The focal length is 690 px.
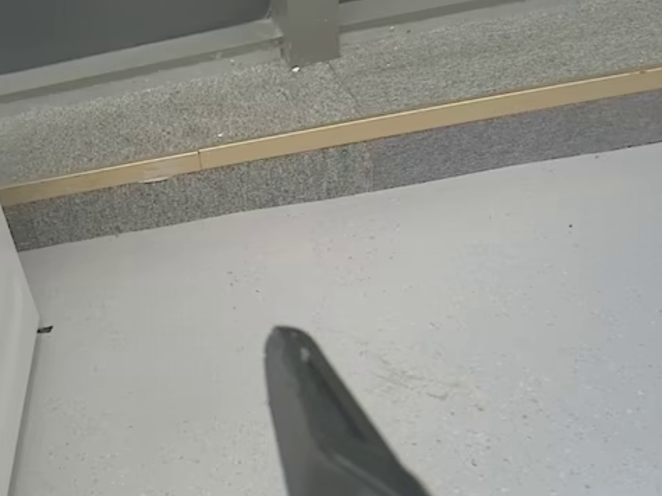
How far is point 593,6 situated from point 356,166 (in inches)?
19.78

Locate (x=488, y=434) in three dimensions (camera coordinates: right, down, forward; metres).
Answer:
(0.142, 0.177, 0.713)

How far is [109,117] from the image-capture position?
41.99 inches

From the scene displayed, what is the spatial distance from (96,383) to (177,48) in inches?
25.43

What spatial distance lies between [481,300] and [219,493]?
0.391m

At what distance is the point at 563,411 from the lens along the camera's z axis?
73.4 cm

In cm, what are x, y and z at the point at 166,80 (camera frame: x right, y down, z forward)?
(-27.5, -28.7, 115.5)

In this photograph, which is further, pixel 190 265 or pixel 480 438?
pixel 190 265

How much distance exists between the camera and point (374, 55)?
1.181m

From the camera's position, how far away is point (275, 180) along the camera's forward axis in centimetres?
102.9

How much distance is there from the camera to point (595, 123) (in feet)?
3.636

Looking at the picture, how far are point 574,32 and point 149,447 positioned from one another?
3.014 feet

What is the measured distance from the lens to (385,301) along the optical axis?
0.874m

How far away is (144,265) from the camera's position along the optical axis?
37.33 inches

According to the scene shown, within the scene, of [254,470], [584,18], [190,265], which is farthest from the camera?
[584,18]

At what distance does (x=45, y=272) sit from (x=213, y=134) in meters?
0.322

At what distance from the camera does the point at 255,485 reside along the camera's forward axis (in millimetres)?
657

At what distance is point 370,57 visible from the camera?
1.175 m

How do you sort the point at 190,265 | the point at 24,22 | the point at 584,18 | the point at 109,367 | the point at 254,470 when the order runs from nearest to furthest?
1. the point at 254,470
2. the point at 109,367
3. the point at 190,265
4. the point at 24,22
5. the point at 584,18

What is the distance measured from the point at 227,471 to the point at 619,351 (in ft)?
1.370

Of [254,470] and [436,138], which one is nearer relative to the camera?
[254,470]

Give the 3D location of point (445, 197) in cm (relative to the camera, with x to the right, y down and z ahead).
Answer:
(15.3, -7.0, 105.8)
